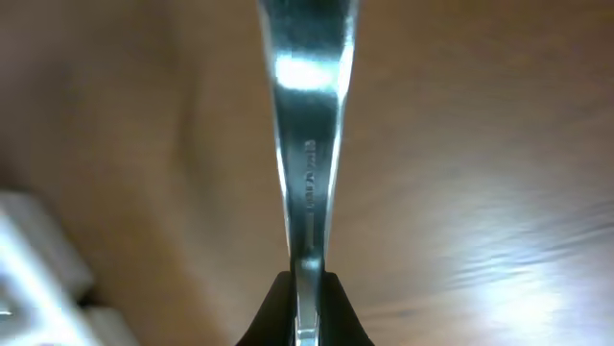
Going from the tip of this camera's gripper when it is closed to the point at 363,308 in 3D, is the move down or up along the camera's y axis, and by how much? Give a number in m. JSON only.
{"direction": "down", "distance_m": 0.065}

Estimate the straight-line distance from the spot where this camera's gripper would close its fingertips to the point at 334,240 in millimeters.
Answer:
124

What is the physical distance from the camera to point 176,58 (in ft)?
0.65

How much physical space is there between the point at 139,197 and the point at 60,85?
91 mm

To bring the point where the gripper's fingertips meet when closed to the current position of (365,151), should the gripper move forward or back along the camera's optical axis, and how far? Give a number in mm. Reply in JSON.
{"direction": "forward", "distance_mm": 106}

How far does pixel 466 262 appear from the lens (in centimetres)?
21.2

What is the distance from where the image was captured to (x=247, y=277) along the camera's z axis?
229mm

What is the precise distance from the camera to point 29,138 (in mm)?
219

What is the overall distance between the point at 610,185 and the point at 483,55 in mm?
116

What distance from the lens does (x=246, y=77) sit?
197 mm

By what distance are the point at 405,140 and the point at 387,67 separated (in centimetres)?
4.6

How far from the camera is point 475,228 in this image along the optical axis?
0.675ft

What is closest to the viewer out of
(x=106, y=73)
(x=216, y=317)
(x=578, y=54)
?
(x=578, y=54)

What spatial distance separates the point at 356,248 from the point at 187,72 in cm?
16.2

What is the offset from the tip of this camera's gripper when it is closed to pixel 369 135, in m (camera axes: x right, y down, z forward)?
(0.042, -0.058, 0.104)

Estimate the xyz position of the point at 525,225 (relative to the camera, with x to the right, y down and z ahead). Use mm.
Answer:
(145, 35, 203)

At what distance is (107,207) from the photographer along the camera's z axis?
0.741 ft

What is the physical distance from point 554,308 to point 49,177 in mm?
370

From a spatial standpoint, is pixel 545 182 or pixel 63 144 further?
pixel 63 144

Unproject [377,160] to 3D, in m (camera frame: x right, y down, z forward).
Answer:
(0.047, -0.008, 0.202)

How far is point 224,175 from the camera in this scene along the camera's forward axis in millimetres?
213

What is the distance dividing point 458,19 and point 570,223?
0.488ft

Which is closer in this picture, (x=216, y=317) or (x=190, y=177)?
(x=190, y=177)

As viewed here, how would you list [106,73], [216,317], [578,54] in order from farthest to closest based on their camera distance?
[216,317] > [106,73] > [578,54]

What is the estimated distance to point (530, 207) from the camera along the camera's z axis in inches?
7.86

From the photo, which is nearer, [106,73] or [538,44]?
[538,44]

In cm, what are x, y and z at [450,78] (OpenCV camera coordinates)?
(8.8, -5.6, 18.7)
